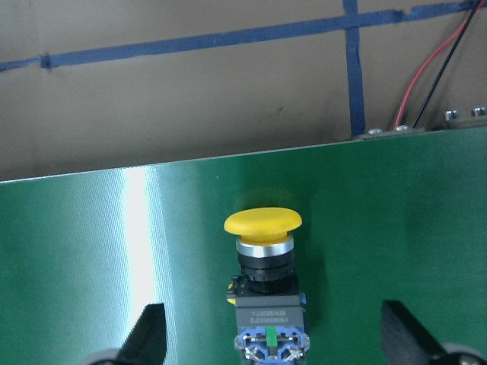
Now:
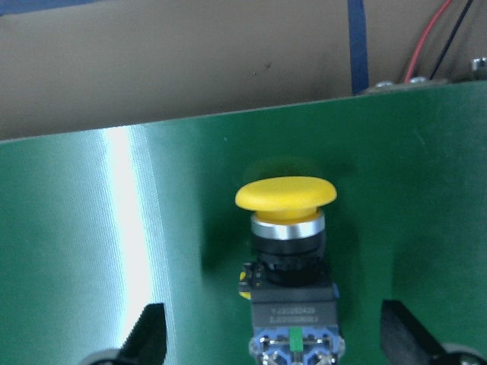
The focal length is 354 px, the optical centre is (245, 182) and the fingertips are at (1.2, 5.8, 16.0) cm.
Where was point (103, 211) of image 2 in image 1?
[119, 233]
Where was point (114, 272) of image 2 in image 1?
[126, 284]
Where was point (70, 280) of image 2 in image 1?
[90, 289]
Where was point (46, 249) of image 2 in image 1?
[72, 263]
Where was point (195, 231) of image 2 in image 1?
[193, 250]
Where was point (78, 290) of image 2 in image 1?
[96, 298]
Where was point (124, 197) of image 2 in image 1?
[138, 223]
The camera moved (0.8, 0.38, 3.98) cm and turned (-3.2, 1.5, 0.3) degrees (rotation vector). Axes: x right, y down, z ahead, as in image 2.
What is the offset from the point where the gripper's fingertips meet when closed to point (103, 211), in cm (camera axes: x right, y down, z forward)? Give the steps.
Match in image 1: (119, 233)
Lens distortion: small
Without the rotation = (119, 233) rotated by (3.2, -1.5, -0.3) degrees = (110, 214)
Disparity in x = 110 − 103 = 7 px, too small to triangulate
Depth by eye ≈ 17.0 cm
Right of the camera = (x − centre x) × depth ÷ focal length = (103 − 245) × 17.0 ÷ 354 = -6.8 cm
Down from the camera = (y − centre y) × depth ÷ focal length = (211 − 182) × 17.0 ÷ 354 = 1.4 cm
Offset = (right, down, depth) − fingertips = (-6.8, 1.4, 17.0) − (1.2, 5.8, 16.0) = (-8.0, -4.4, 1.0) cm
Would the fingertips close on that exact spot? no
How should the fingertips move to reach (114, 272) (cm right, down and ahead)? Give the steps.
Match in image 1: (126, 284)
Lens distortion: small
Without the rotation = (126, 284) rotated by (3.2, -1.5, -0.3) degrees = (118, 264)
Disparity in y = 264 − 272 = -8 px, too small to triangulate
Depth by eye ≈ 17.4 cm
Right of the camera = (x − centre x) × depth ÷ focal length = (114 − 245) × 17.4 ÷ 354 = -6.4 cm
Down from the camera = (y − centre y) × depth ÷ focal length = (272 − 182) × 17.4 ÷ 354 = 4.4 cm
Offset = (right, down, depth) − fingertips = (-6.4, 4.4, 17.4) − (1.2, 5.8, 16.0) = (-7.6, -1.4, 1.4) cm
Would the fingertips close on that exact spot? no
